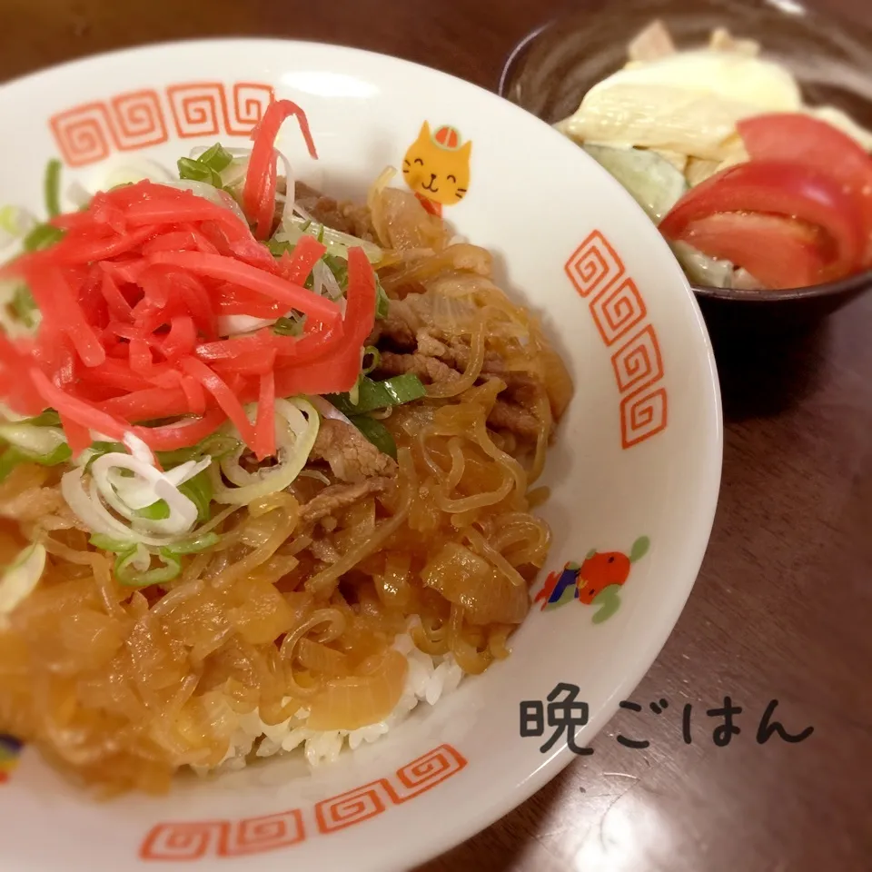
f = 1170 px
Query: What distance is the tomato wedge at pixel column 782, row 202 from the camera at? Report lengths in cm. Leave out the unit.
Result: 31.8
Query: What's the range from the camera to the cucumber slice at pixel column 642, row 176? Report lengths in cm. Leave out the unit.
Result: 33.5
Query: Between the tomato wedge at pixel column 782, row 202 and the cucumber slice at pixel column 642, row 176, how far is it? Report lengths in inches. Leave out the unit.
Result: 1.6
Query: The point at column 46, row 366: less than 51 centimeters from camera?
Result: Yes
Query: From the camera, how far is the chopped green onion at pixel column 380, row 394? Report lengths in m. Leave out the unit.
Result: 0.267
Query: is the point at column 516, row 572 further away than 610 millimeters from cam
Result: No
